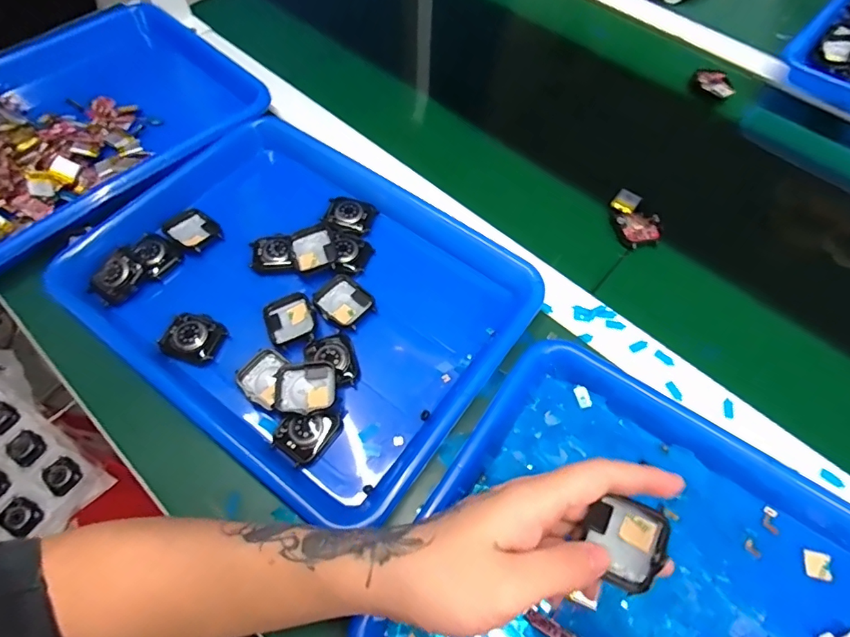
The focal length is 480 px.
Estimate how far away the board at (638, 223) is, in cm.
43.9
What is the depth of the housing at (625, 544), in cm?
24.5
